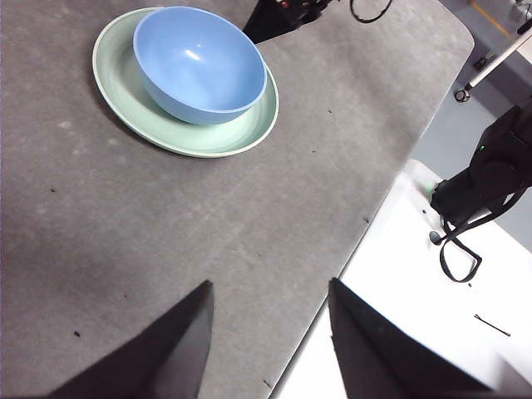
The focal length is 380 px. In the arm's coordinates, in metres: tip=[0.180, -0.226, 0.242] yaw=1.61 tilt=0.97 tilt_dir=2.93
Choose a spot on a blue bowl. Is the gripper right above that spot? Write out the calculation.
Blue bowl: at (202, 68)
Where the gripper would land: (176, 379)
Gap right in the image ~ -0.018 m (measured in the arm's xy plane; from this camera angle, the point appears right of the landing spot)
Gap up in the image ~ 0.328 m
Image right, in the arm's axes = (cos(yaw), sin(yaw)) = (cos(1.61), sin(1.61)) = (-0.039, 0.999)
Image up, in the arm's axes = (-sin(yaw), cos(yaw)) = (-0.999, -0.039)
Move = gap right * image right + gap up * image up = -0.018 * (-0.039, 0.999) + 0.328 * (-0.999, -0.039) = (-0.327, -0.031) m
New position = tip + move = (0.180, -0.226) + (-0.327, -0.031) = (-0.147, -0.257) m
Length of the move = sqrt((-0.327)**2 + (-0.031)**2) = 0.328 m
Lined up (within 0.02 m)? 0.328 >= 0.02, so no
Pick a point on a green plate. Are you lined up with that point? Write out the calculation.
Green plate: at (115, 68)
Where the gripper would land: (176, 379)
Gap right in the image ~ -0.106 m
Gap up in the image ~ 0.283 m
Image right, in the arm's axes = (cos(yaw), sin(yaw)) = (cos(1.61), sin(1.61)) = (-0.039, 0.999)
Image up, in the arm's axes = (-sin(yaw), cos(yaw)) = (-0.999, -0.039)
Move = gap right * image right + gap up * image up = -0.106 * (-0.039, 0.999) + 0.283 * (-0.999, -0.039) = (-0.279, -0.117) m
New position = tip + move = (0.180, -0.226) + (-0.279, -0.117) = (-0.099, -0.343) m
Length of the move = sqrt((-0.279)**2 + (-0.117)**2) = 0.303 m
Lined up (within 0.02 m)? 0.303 >= 0.02, so no
